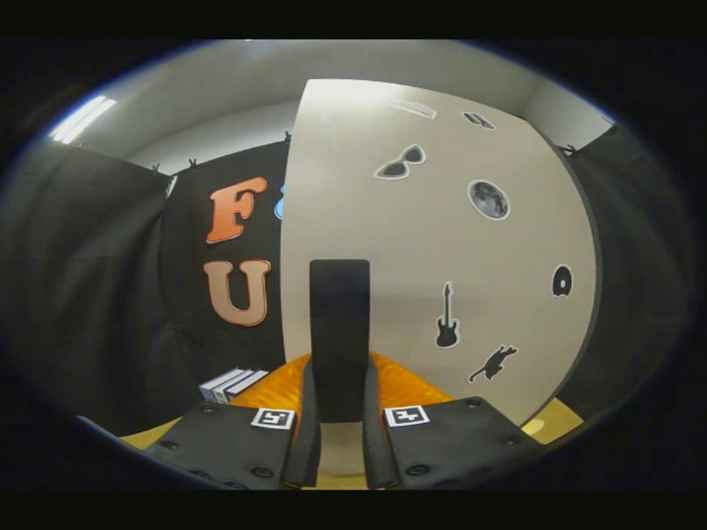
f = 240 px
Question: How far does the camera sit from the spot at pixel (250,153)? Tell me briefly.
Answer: Relative to the camera, the spot at pixel (250,153) sits at a depth of 0.863 m.

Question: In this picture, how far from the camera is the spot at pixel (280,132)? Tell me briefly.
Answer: The distance from the camera to the spot at pixel (280,132) is 1.113 m.

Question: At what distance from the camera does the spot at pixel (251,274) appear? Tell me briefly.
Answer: The depth of the spot at pixel (251,274) is 0.835 m.

